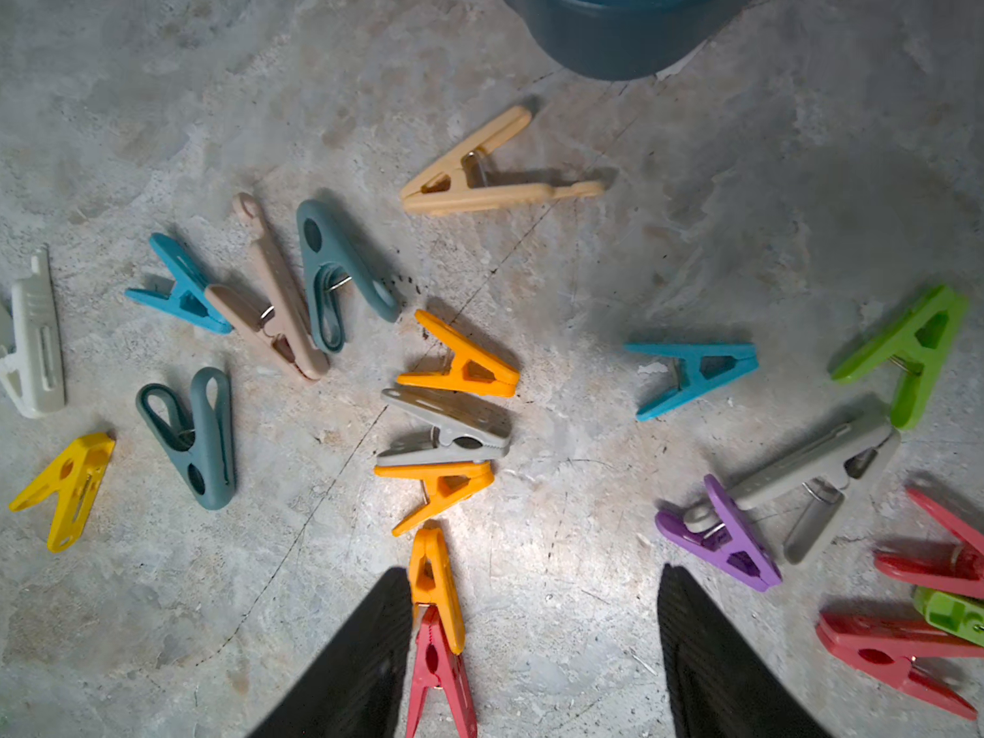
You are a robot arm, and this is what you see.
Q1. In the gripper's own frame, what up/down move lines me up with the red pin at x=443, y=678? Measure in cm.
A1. 11.0 cm down

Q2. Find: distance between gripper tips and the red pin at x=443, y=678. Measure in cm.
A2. 12.3 cm

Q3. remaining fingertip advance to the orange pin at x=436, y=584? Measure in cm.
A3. 5.9 cm

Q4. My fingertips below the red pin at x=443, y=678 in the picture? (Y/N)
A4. N

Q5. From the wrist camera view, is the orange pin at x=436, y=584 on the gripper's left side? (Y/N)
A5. Y

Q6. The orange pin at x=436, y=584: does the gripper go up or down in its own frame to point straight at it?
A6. down

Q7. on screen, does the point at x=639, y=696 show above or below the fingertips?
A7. below

